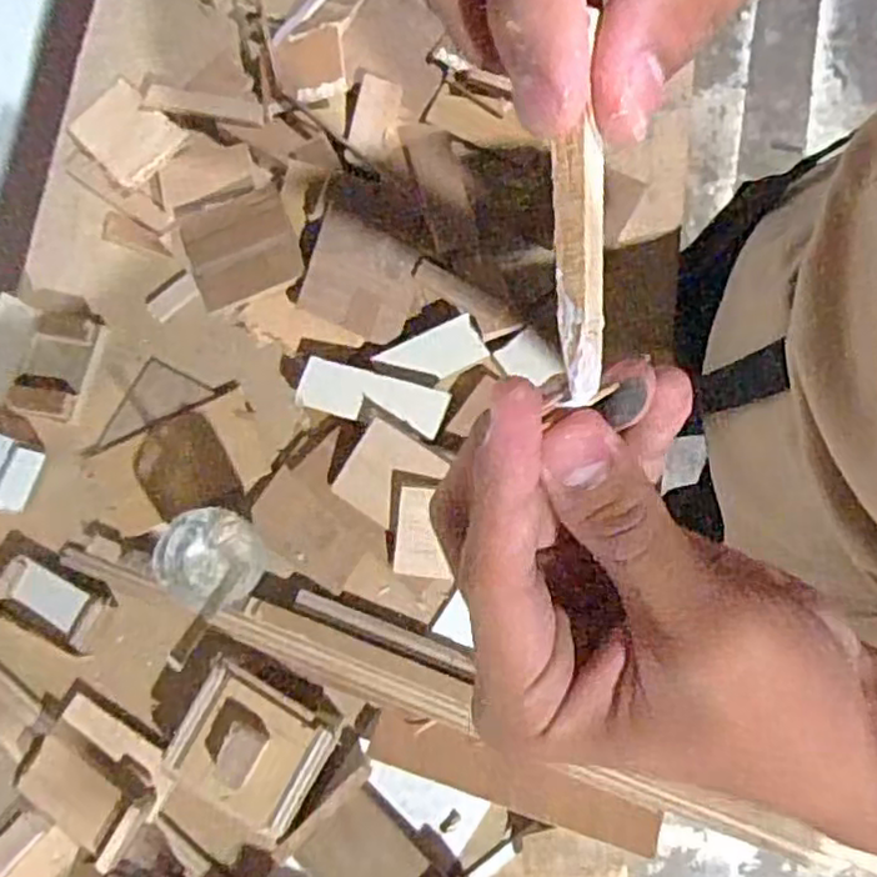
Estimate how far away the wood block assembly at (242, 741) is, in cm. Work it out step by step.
Opposite edges: (183, 719), (311, 790)
Physical size ≈ 9.9 cm
Apparent size = √((311 − 183)² + (790 − 719)²) = 146 px
Focal length ≈ 790 px
Depth = focal length × physical size / apparent size = 790 × 9.9 / 146 = 53.6 cm
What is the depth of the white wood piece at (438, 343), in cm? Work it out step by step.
Opposite edges: (372, 362), (470, 315)
Physical size ≈ 8.3 cm
Apparent size = √((470 − 372)² + (362 − 315)²) = 109 px
Depth = focal length × physical size / apparent size = 790 × 8.3 / 109 = 60.2 cm
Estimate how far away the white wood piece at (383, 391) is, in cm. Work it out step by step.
Opposite edges: (299, 380), (443, 418)
Physical size ≈ 11.2 cm
Apparent size = √((443 − 299)² + (418 − 380)²) = 149 px
Depth = focal length × physical size / apparent size = 790 × 11.2 / 149 = 59.4 cm
